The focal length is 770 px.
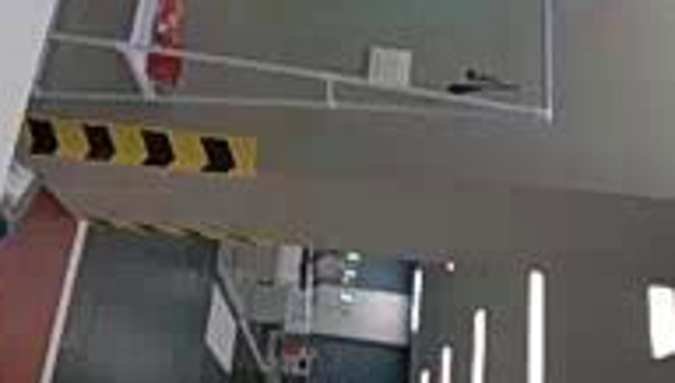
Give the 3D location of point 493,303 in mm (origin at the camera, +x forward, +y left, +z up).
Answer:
(8264, -1541, -1141)

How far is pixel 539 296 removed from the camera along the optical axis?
6.684 m

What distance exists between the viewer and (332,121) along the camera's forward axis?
2.331 meters

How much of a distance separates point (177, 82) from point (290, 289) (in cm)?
679.5

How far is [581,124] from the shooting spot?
7.676ft

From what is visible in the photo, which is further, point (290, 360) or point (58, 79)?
point (290, 360)

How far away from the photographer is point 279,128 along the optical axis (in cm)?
232.2

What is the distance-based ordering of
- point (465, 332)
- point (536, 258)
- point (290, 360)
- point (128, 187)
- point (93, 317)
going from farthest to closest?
point (290, 360) → point (465, 332) → point (93, 317) → point (536, 258) → point (128, 187)

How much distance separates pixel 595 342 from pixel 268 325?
622.5cm

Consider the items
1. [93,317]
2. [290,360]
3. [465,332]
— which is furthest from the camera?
[290,360]

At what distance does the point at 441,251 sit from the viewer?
2876 millimetres

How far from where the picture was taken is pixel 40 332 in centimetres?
288.0

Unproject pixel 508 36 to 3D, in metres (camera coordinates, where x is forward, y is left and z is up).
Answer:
(2.459, -0.509, 0.479)

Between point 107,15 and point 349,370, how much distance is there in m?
11.773

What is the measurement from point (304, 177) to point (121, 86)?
64.3cm

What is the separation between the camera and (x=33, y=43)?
0.623 metres

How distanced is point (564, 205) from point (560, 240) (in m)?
0.302

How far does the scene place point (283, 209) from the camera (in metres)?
2.605

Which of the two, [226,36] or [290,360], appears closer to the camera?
[226,36]

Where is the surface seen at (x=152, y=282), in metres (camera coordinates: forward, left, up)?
(4.533, 1.122, -0.555)

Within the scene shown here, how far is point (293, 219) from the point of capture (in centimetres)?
269.7

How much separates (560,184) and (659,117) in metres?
0.356

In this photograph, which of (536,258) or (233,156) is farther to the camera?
(536,258)
